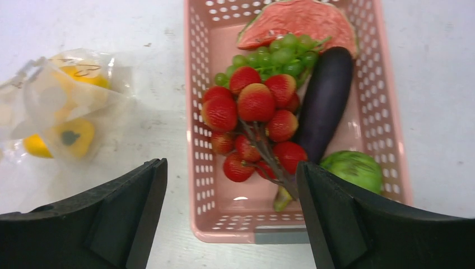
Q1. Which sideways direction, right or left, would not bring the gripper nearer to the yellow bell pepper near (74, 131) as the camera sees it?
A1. right

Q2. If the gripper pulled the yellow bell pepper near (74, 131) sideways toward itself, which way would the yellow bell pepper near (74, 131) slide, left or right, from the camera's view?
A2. right

